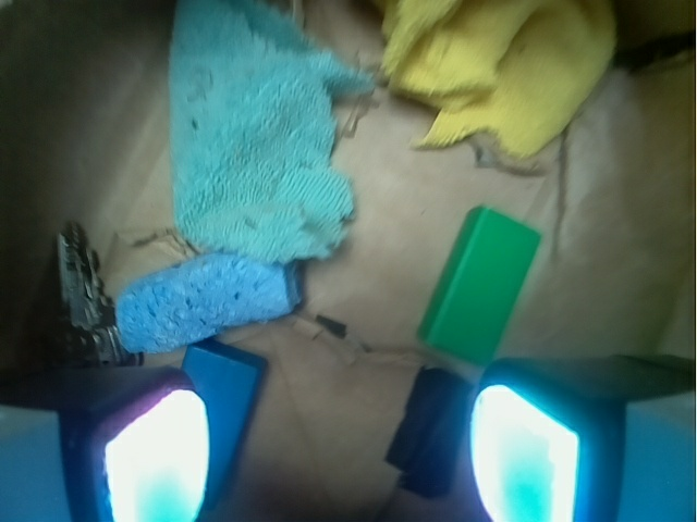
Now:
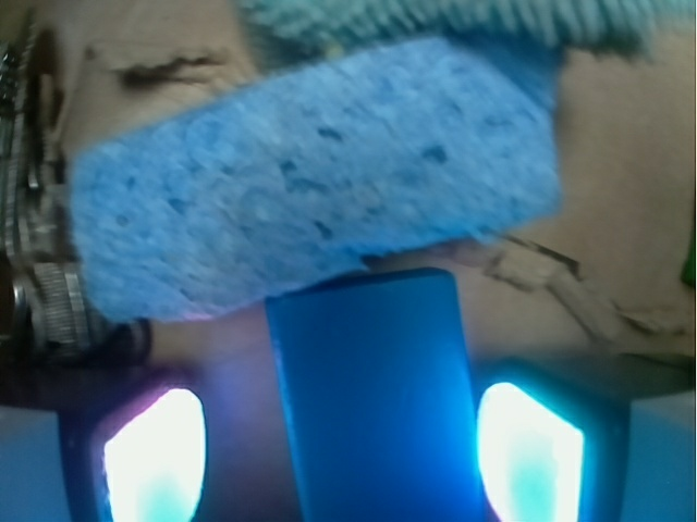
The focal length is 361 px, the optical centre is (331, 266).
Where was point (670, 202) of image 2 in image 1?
[409, 293]
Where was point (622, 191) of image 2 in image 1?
[376, 289]
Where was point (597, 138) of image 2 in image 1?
[361, 262]
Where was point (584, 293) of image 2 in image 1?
[350, 340]
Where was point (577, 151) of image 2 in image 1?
[349, 270]
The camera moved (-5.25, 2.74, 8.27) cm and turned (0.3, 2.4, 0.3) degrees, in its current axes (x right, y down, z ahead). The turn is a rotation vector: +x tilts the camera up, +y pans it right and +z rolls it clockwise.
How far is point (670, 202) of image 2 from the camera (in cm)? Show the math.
Match in image 1: (409, 293)
Lens distortion: too large to triangulate
Depth ≈ 7.7 cm
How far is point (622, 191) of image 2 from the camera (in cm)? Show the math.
Match in image 1: (376, 289)
Lens distortion: too large to triangulate
Depth ≈ 7.6 cm
